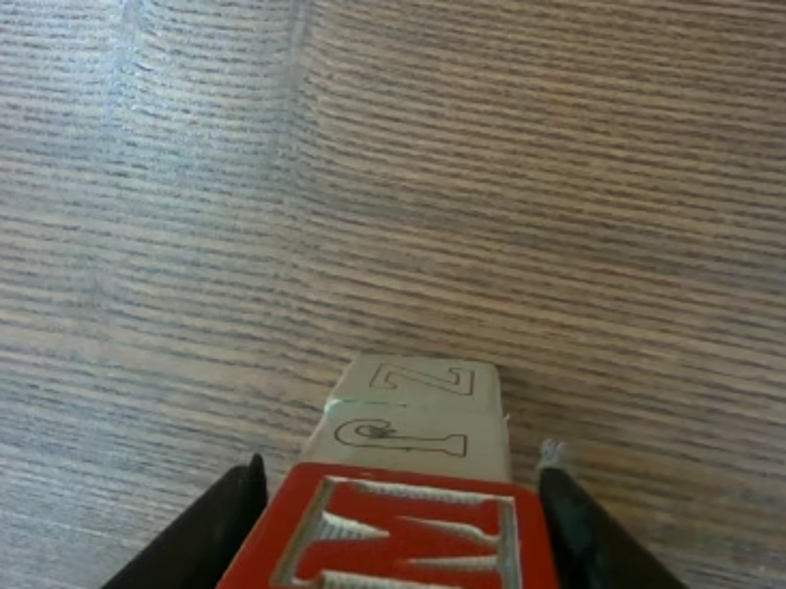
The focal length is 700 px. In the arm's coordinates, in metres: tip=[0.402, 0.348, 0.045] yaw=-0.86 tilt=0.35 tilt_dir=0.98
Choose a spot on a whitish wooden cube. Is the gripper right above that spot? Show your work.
Whitish wooden cube: at (432, 441)
Spot straight below the gripper: (424, 385)
Error right in the picture ≈ 0.005 m
Error up in the picture ≈ 0.005 m, ignoring height (the point only appears below the landing spot because of the viewpoint)
Picture right, in the arm's axes = (cos(yaw), sin(yaw)) = (cos(-0.86), sin(-0.86)) = (0.652, -0.758)
Picture up, in the arm's axes = (-sin(yaw), cos(yaw)) = (0.758, 0.652)
Move = error right · picture right + error up · picture up = 0.005 · (0.652, -0.758) + 0.005 · (0.758, 0.652) = (0.007, -0.001) m
Goal = tip + move = (0.402, 0.348) + (0.007, -0.001) = (0.409, 0.347) m
Distance to move = √(0.007² + (-0.001)²) = 0.007 m
Lined up (within 0.02 m)? 0.007 < 0.02, so yes
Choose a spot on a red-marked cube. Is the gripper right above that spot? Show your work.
Red-marked cube: at (394, 551)
Spot straight below the gripper: (424, 385)
Error right in the picture ≈ 0.002 m
Error up in the picture ≈ 0.007 m, ignoring height (the point only appears below the landing spot because of the viewpoint)
Picture right, in the arm's axes = (cos(yaw), sin(yaw)) = (cos(-0.86), sin(-0.86)) = (0.652, -0.758)
Picture up, in the arm's axes = (-sin(yaw), cos(yaw)) = (0.758, 0.652)
Move = error right · picture right + error up · picture up = 0.002 · (0.652, -0.758) + 0.007 · (0.758, 0.652) = (0.007, 0.003) m
Goal = tip + move = (0.402, 0.348) + (0.007, 0.003) = (0.409, 0.351) m
Distance to move = √(0.007² + 0.003²) = 0.008 m
Lined up (within 0.02 m)? 0.008 < 0.02, so yes
